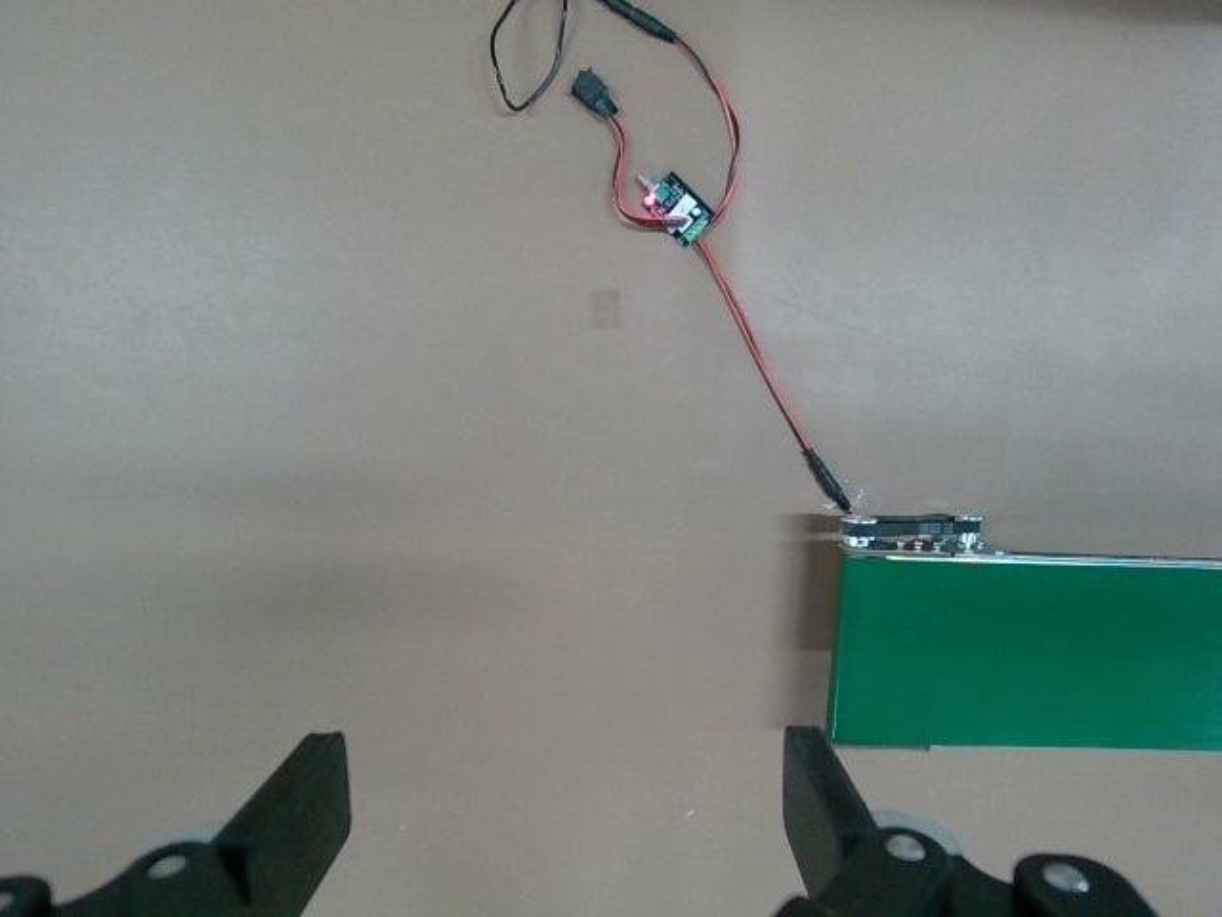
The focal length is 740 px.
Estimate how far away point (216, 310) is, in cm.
57.9
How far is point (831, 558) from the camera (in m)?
0.623
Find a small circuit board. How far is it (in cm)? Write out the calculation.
Pixel: (669, 199)
Edge pixels: (643, 174), (701, 232)
Span in the image = √((701 - 643)² + (232 - 174)²) = 82 px
Real span ≈ 6.4 cm
Depth = focal length × real span / span in the image = 740 × 6.4 / 82 = 57.8 cm
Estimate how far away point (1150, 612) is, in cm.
56.4
